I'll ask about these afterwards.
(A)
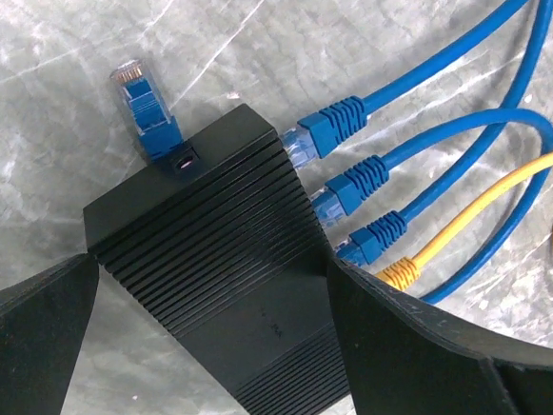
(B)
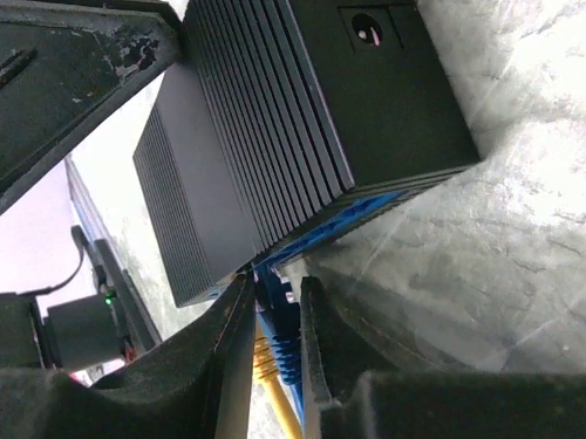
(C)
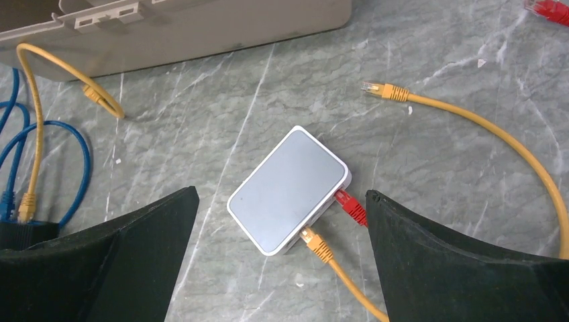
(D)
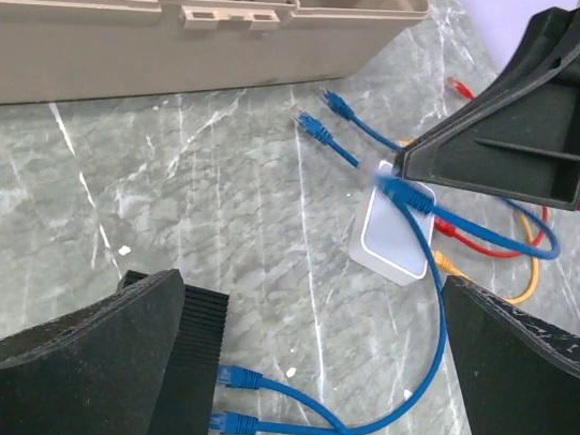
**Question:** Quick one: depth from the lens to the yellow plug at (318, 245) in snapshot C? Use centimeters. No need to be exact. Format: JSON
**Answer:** {"estimate_cm": 24}

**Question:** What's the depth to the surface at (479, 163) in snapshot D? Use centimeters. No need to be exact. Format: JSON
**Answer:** {"estimate_cm": 21}

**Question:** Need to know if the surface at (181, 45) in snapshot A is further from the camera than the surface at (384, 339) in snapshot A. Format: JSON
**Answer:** {"estimate": true}

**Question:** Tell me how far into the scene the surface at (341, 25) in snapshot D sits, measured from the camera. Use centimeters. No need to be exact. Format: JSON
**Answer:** {"estimate_cm": 36}

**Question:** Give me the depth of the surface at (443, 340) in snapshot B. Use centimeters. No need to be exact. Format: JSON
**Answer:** {"estimate_cm": 11}

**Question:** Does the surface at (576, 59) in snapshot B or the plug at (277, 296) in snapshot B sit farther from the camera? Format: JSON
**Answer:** {"estimate": "plug at (277, 296) in snapshot B"}

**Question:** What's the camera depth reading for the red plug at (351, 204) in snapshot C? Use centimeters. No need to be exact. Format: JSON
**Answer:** {"estimate_cm": 24}

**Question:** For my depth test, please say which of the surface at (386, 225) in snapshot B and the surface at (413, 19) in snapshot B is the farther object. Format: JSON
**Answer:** {"estimate": "surface at (386, 225) in snapshot B"}

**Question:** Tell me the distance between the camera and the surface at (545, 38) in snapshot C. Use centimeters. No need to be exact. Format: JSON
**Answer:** {"estimate_cm": 25}

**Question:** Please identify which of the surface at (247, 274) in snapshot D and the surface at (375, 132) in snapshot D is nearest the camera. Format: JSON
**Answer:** {"estimate": "surface at (247, 274) in snapshot D"}

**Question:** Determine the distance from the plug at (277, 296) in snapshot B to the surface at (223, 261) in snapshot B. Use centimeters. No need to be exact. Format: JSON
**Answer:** {"estimate_cm": 2}

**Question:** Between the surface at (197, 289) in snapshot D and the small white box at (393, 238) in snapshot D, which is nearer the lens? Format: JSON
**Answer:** {"estimate": "surface at (197, 289) in snapshot D"}

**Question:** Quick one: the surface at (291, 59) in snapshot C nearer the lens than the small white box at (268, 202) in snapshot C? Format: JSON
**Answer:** {"estimate": false}

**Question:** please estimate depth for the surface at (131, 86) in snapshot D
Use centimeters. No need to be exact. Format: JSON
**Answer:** {"estimate_cm": 35}

